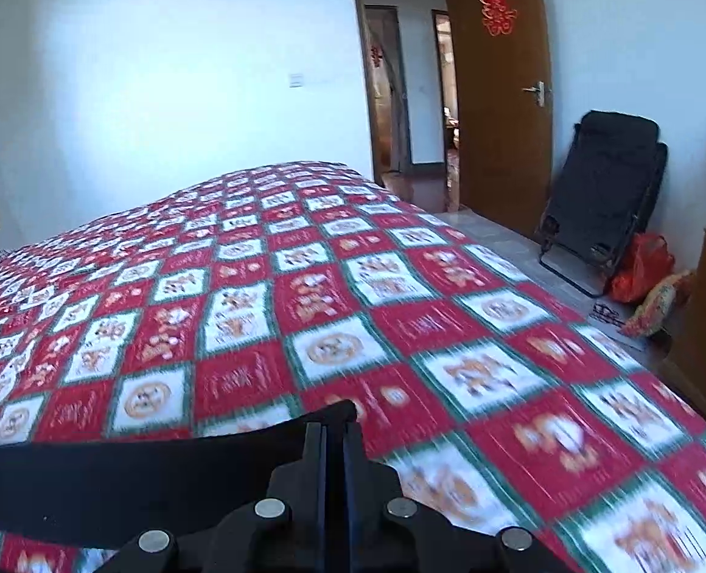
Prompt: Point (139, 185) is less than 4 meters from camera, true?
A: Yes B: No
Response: A

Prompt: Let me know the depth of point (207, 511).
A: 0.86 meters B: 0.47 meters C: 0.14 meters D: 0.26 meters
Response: C

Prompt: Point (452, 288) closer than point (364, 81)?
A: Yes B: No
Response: A

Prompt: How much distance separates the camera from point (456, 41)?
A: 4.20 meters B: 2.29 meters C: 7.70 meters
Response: B

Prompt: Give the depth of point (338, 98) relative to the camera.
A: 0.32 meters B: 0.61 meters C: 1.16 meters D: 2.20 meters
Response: D

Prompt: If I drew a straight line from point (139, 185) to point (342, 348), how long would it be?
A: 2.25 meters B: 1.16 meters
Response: A

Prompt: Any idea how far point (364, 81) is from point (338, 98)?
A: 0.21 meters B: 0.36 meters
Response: A

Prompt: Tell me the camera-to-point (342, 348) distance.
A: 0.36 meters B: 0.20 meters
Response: A

